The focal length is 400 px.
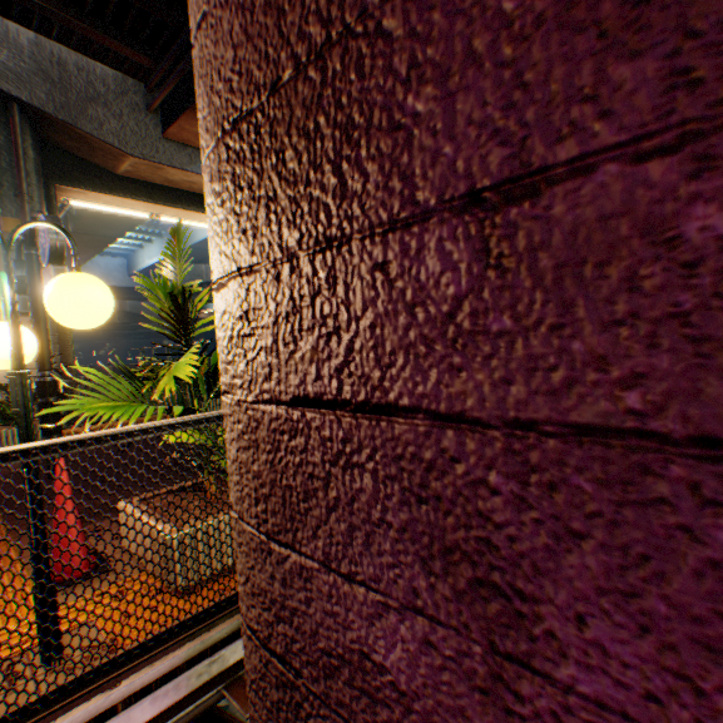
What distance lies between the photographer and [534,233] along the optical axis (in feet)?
1.97

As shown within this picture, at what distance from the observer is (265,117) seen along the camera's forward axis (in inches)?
41.6

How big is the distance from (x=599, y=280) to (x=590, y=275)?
0.5 inches

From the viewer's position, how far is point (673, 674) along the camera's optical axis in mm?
512

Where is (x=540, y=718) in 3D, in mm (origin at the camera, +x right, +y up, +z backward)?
(299, -596, -647)

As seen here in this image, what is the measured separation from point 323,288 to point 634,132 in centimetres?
63

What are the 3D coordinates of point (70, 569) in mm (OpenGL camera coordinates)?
(-2048, -1472, -2885)

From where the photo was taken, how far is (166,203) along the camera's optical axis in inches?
504

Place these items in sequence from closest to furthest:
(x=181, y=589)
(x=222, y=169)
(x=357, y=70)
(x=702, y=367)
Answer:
(x=702, y=367)
(x=357, y=70)
(x=222, y=169)
(x=181, y=589)

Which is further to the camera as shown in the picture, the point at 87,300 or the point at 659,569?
the point at 87,300

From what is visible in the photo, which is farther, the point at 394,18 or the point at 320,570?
the point at 320,570

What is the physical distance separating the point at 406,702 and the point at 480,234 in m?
0.98

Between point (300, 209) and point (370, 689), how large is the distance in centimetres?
116

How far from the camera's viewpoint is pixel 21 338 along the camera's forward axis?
207 centimetres

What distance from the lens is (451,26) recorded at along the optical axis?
67 cm

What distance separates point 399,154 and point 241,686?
3.13 metres

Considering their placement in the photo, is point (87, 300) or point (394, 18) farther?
point (87, 300)

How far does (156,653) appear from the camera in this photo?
205 cm

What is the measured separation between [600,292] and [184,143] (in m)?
14.0

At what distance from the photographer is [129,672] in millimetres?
2094

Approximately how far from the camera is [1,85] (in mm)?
9079

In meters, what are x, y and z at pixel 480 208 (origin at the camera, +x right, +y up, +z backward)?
(0.20, 0.25, -0.66)

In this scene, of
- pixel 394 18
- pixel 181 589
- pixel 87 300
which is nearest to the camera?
pixel 394 18
